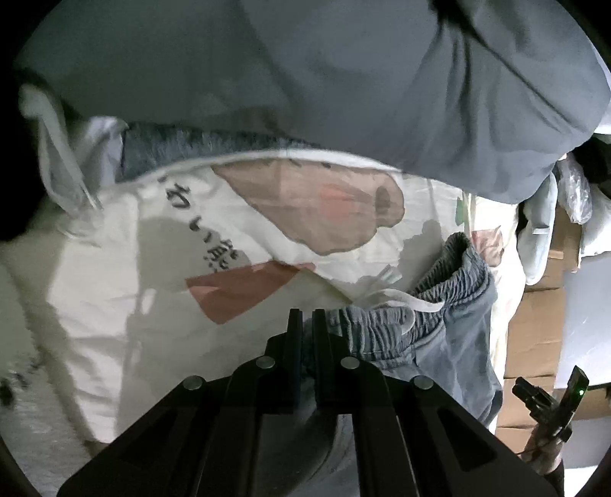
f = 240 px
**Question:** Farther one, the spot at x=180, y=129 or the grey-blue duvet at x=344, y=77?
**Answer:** the spot at x=180, y=129

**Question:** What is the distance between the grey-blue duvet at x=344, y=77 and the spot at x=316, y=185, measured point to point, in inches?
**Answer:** about 4.0 in

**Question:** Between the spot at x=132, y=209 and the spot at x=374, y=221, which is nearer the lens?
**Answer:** the spot at x=132, y=209

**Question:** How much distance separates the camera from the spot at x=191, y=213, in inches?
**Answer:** about 5.6 in

